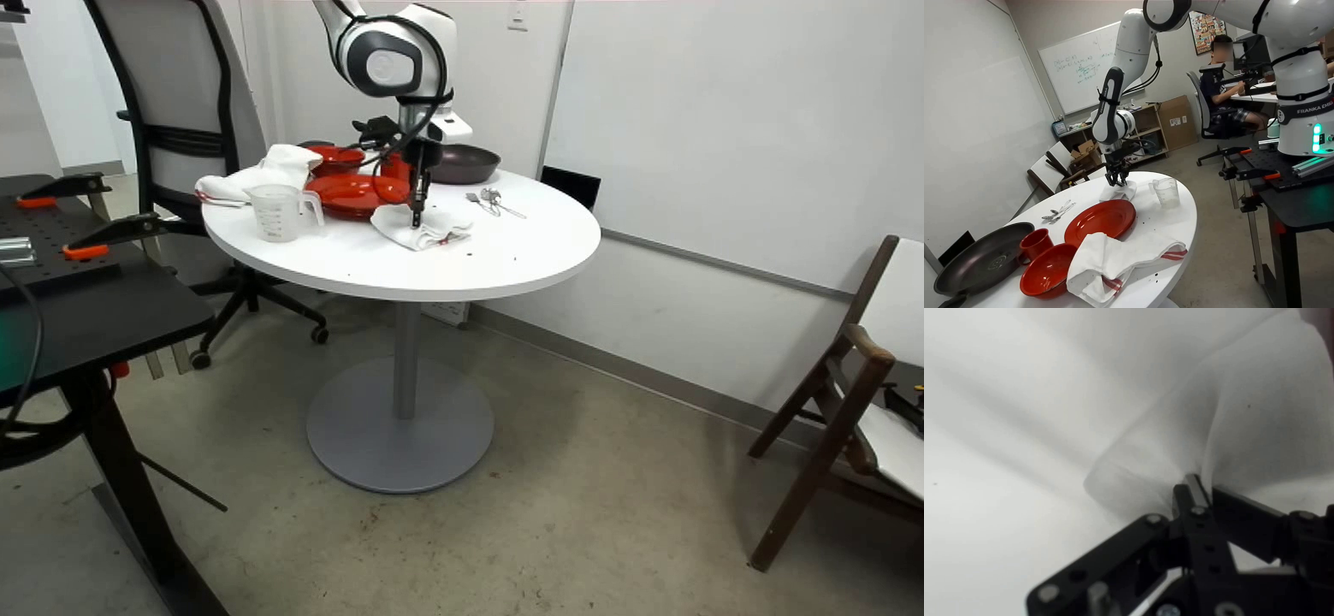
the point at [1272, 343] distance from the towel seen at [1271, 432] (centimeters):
4.4
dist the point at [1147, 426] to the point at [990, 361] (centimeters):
9.1
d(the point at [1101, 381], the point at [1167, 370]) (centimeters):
3.6
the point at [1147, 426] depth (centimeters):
17.3
